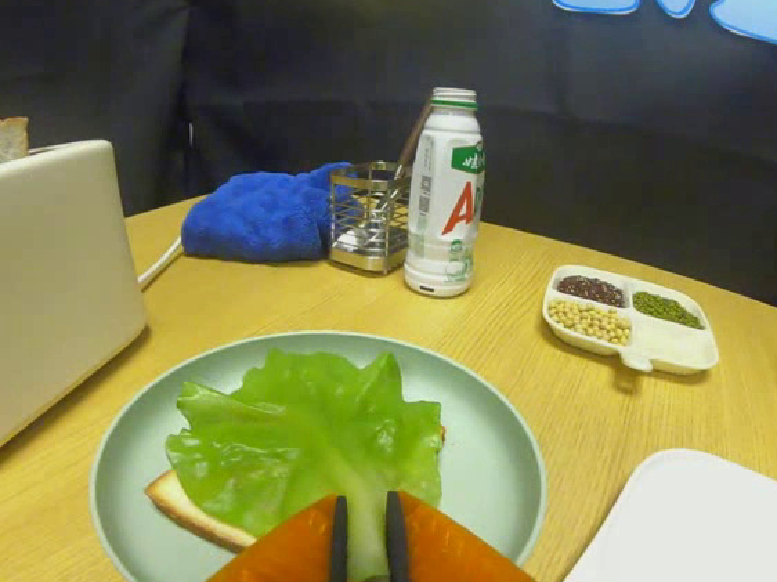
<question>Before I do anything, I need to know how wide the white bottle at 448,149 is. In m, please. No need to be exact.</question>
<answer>about 0.06 m</answer>
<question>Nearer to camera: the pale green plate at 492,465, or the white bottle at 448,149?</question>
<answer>the pale green plate</answer>
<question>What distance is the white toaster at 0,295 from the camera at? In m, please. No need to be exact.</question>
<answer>about 0.19 m</answer>
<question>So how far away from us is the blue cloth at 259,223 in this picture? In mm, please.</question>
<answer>about 465 mm</answer>
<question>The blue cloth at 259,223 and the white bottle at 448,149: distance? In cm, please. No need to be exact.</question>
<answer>about 22 cm</answer>
